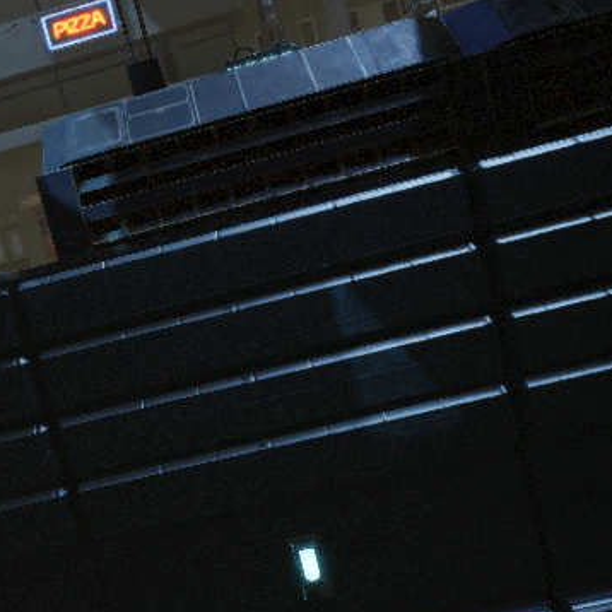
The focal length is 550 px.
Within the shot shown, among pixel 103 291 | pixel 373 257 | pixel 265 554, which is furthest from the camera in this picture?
pixel 265 554

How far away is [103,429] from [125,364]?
94 cm

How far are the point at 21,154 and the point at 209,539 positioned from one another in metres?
14.1

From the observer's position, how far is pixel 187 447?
7.08m

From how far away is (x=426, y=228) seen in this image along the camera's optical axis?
713cm

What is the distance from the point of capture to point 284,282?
7198 millimetres

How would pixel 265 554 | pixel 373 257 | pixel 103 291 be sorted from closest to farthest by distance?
pixel 103 291 < pixel 373 257 < pixel 265 554

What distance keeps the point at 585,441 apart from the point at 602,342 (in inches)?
54.3

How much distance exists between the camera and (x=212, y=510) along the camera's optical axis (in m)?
7.23

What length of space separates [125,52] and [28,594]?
14426 mm

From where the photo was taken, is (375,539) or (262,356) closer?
(262,356)

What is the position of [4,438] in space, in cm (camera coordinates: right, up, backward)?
(-405, -179, -679)

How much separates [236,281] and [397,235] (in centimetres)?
208

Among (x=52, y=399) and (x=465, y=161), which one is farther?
(x=465, y=161)

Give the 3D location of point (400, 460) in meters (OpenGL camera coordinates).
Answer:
(1.17, -2.01, -7.45)

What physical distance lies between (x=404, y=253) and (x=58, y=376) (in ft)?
15.7

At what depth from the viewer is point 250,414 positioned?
23.4ft

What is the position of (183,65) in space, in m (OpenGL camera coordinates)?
(-3.70, 7.18, -15.85)

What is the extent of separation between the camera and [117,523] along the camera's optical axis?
7.09m

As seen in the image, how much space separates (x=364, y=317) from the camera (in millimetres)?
7167

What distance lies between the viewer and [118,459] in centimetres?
699

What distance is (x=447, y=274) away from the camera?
7.23m

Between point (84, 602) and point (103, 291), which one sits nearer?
point (103, 291)
